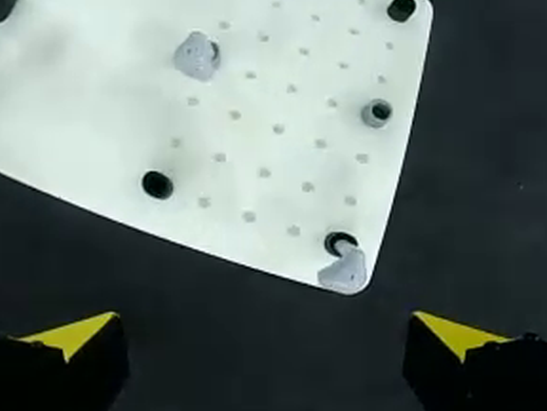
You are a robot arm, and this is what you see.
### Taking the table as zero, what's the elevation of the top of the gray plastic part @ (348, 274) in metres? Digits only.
0.039

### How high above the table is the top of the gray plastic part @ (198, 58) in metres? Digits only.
0.038

